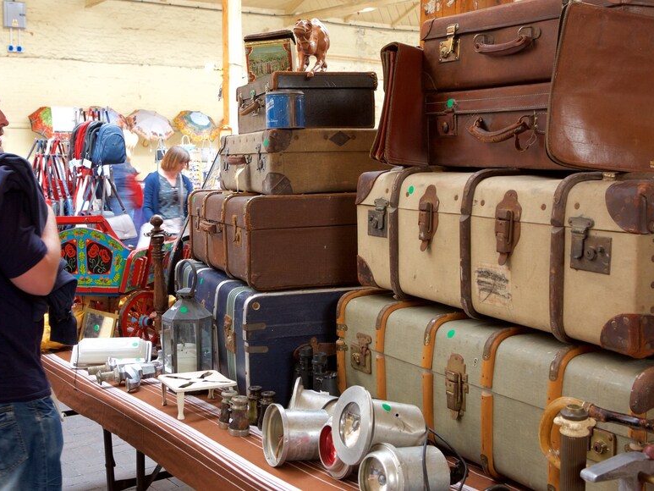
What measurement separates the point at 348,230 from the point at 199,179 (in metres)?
9.51

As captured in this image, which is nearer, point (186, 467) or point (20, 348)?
point (20, 348)

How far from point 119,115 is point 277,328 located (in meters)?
12.0

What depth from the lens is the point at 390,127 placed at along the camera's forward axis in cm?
271

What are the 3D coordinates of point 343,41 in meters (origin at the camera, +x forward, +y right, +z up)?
(17.49, 0.34, 4.39)

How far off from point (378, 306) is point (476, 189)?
60cm

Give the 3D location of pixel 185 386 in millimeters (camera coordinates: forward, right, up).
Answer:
(2976, -520, -519)

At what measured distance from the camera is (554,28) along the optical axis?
7.41ft

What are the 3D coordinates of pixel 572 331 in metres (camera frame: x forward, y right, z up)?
(2.05, 0.61, -0.21)

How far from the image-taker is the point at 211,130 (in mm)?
15334

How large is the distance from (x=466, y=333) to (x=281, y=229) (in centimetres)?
101

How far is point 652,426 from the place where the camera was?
1663 millimetres

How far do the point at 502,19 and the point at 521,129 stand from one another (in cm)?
34

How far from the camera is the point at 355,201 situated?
3.05 metres

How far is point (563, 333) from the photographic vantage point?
2.08 meters

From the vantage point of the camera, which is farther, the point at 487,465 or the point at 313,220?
the point at 313,220

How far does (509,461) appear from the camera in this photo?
219 cm

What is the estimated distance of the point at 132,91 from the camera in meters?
14.5

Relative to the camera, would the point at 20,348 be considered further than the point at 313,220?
No

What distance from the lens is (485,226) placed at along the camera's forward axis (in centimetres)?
232

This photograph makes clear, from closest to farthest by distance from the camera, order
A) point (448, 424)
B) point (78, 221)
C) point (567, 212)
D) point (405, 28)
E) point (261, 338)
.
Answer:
point (567, 212), point (448, 424), point (261, 338), point (78, 221), point (405, 28)

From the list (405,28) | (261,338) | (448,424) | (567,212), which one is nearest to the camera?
(567,212)

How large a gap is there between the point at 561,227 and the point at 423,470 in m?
0.71
